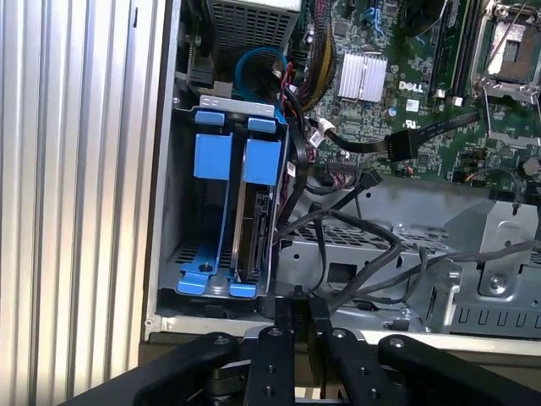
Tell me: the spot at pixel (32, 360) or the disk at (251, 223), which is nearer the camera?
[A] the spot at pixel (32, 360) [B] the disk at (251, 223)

[B] the disk at (251, 223)

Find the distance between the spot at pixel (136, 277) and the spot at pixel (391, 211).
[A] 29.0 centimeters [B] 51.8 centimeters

[A] 29.0 centimeters

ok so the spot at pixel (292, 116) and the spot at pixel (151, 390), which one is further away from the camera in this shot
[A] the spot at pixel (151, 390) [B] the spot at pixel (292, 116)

[B] the spot at pixel (292, 116)

